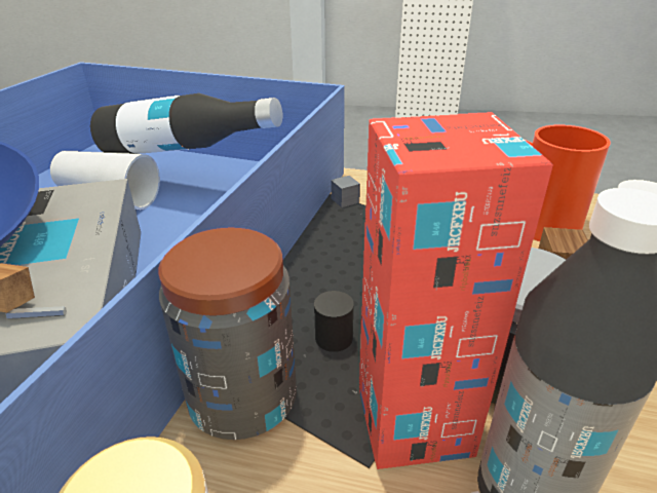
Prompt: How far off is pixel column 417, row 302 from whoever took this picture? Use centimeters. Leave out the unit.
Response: 24.7

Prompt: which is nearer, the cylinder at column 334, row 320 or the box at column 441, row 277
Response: box

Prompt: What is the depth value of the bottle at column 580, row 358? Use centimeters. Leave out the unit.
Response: 21.3

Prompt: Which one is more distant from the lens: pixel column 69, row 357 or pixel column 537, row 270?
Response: pixel column 537, row 270

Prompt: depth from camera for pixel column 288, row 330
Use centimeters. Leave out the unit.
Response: 32.2

